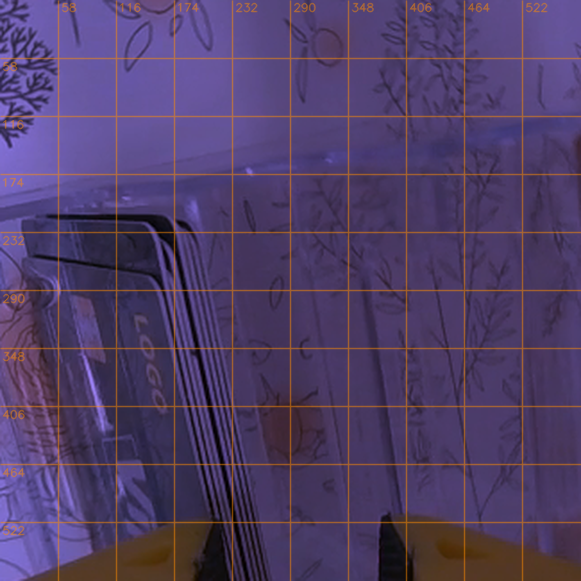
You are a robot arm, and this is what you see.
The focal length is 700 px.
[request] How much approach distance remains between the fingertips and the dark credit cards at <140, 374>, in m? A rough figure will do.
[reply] 0.02 meters.
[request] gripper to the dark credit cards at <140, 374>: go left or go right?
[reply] Left.
